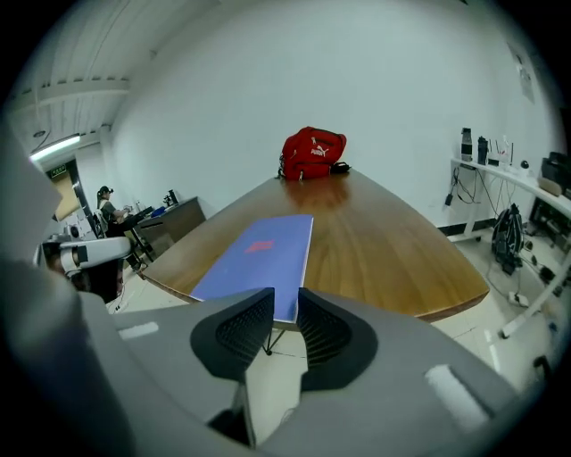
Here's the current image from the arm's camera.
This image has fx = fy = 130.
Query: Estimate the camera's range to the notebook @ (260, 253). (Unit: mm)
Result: Around 191 millimeters.
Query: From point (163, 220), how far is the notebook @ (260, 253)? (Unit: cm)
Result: Around 131.0 centimeters.
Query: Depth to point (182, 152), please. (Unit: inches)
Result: Around 41.5 inches.
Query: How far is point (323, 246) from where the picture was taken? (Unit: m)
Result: Around 0.194 meters.
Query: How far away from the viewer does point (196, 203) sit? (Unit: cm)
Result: Around 130.4 centimeters.
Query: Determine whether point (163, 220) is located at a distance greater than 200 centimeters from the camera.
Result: No.
